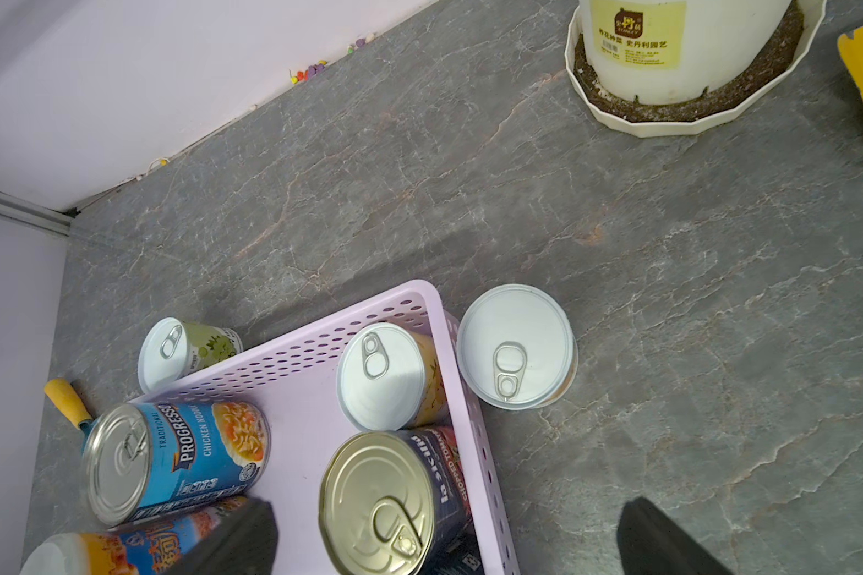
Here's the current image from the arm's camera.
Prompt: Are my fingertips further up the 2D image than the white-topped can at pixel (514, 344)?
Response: No

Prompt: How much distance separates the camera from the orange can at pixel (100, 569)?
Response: 0.24 meters

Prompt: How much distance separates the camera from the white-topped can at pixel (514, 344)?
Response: 0.24 meters

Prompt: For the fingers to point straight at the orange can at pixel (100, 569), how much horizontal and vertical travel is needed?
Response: 0.23 meters left, then 0.16 meters down

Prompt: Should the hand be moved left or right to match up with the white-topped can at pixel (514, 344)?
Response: Right

